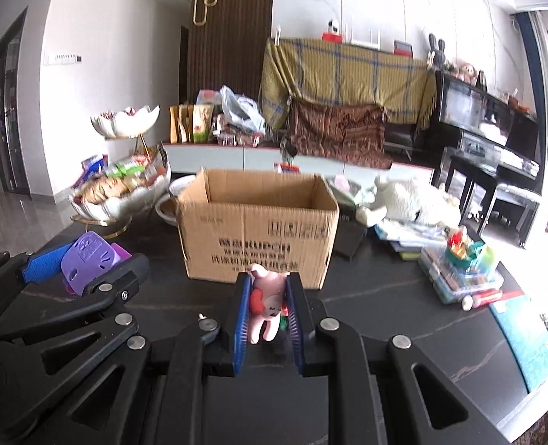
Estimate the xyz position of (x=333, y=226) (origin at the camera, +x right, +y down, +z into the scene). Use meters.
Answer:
(0.082, 0.006, 0.323)

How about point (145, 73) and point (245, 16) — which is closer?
point (245, 16)

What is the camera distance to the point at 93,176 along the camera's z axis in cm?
45.6

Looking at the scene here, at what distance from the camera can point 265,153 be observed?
4.741 feet

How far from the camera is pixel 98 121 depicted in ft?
1.360

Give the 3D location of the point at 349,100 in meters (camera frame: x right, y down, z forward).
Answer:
(0.522, -0.824, 1.399)

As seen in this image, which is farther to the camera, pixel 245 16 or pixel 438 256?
pixel 245 16

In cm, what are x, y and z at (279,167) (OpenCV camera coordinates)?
(1.2, -12.9, 55.0)

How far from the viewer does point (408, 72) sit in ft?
3.994

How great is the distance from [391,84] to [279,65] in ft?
2.592

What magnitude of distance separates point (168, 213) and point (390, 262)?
529 millimetres

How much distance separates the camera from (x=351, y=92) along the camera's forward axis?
1369 mm

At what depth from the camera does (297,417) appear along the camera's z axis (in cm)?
20.1

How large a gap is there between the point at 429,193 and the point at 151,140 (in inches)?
135.05

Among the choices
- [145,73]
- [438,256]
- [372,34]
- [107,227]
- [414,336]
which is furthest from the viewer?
[145,73]

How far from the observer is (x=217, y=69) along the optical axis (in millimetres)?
1541

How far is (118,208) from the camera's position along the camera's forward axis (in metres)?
0.404

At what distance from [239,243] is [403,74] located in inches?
66.26

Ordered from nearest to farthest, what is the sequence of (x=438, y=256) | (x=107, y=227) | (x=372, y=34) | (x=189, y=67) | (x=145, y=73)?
(x=438, y=256) → (x=107, y=227) → (x=372, y=34) → (x=189, y=67) → (x=145, y=73)

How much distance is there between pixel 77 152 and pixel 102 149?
0.380 metres

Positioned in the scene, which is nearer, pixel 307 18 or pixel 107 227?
pixel 107 227

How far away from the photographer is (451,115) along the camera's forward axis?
123.2 cm

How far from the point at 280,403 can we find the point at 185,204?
0.946 ft
